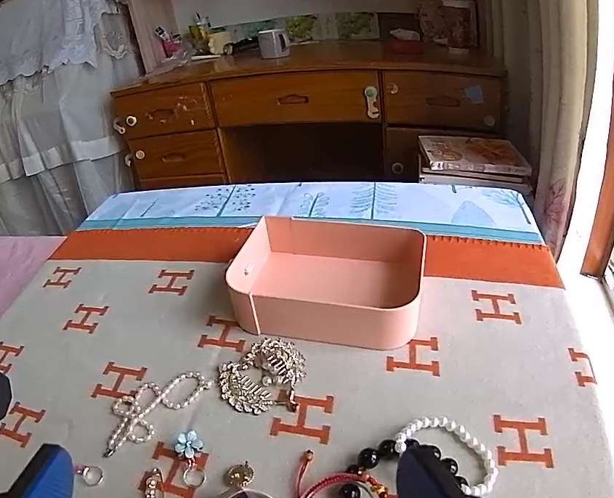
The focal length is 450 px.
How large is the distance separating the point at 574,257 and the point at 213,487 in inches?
32.37

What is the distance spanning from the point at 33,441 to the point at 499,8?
142.7cm

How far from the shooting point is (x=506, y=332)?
37.7 centimetres

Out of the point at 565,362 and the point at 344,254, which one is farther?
the point at 344,254

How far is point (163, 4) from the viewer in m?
1.519

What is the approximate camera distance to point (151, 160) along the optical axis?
1.422 m

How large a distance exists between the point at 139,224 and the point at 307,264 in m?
0.283

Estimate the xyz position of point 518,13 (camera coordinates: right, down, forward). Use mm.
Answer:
(569, -632, 952)

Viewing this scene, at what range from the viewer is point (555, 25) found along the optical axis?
0.627 metres

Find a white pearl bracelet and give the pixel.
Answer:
(455,442)

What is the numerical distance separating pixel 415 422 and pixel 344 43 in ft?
4.792

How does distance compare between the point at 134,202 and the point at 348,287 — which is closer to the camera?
the point at 348,287

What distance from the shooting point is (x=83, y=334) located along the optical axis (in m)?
0.427

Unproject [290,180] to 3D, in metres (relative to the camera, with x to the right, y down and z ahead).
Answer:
(-0.059, -0.264, 1.695)

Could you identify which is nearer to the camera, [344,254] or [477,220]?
[344,254]

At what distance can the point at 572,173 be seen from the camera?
0.701m

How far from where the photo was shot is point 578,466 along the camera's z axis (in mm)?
257

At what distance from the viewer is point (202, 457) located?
0.297 metres
